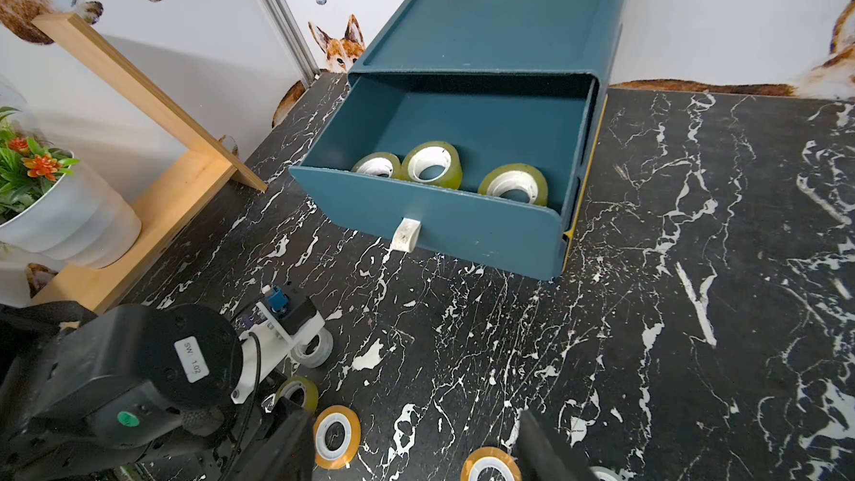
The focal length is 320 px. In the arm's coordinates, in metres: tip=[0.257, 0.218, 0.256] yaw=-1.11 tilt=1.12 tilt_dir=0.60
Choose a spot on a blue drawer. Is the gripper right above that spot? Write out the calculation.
Blue drawer: pixel (444, 229)
Spot straight below the gripper: (493, 475)
Offset right in the picture: about 0.000 m
Offset up in the picture: about 0.115 m
Picture right, in the arm's axes = (cos(yaw), sin(yaw)) = (cos(-1.11), sin(-1.11)) = (0.445, -0.896)
Picture up, in the arm's axes = (-sin(yaw), cos(yaw)) = (0.896, 0.445)
Move = offset right * picture right + offset up * picture up = 0.000 * (0.445, -0.896) + 0.115 * (0.896, 0.445) = (0.103, 0.051) m
Goal = tip + move = (0.257, 0.218) + (0.103, 0.051) = (0.360, 0.269) m
Length of the move = sqrt(0.103^2 + 0.051^2) = 0.115 m
Lined up (within 0.02 m)? 0.115 >= 0.02, so no
